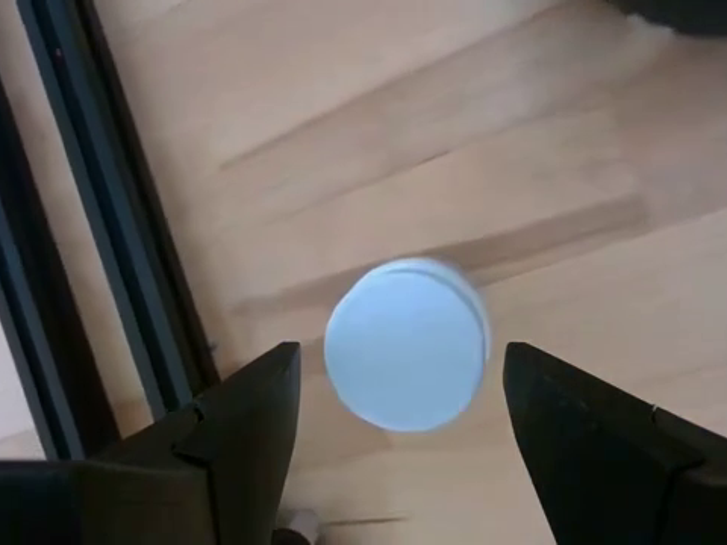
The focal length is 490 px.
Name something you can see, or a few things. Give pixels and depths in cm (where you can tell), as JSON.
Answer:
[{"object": "small white cylindrical pill bottle", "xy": [406, 347]}, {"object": "black frame rail", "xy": [117, 224], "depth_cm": 17.4}]

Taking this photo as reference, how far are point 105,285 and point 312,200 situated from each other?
9.5 cm

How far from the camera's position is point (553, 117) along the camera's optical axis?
6.11 inches

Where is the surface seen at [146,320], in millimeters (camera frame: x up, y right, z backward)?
(-17, -79, -175)

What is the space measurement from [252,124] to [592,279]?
4.90 inches

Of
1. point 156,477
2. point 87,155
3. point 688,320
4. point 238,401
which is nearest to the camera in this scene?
point 156,477

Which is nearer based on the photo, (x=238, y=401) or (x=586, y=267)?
(x=238, y=401)

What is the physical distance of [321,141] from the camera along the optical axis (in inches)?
6.60

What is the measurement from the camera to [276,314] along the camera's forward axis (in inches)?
6.89

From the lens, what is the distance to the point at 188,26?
0.172 m

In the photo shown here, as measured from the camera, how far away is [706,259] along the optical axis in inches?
5.96

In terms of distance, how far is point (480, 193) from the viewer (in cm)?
16.1

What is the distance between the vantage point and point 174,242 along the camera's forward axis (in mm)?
179

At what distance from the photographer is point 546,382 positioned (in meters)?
0.083

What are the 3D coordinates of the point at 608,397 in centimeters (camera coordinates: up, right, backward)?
(-1.9, 3.8, -7.7)

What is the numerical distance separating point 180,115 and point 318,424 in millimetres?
122

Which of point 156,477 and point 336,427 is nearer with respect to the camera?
point 156,477

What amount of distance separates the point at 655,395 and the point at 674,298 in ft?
0.102
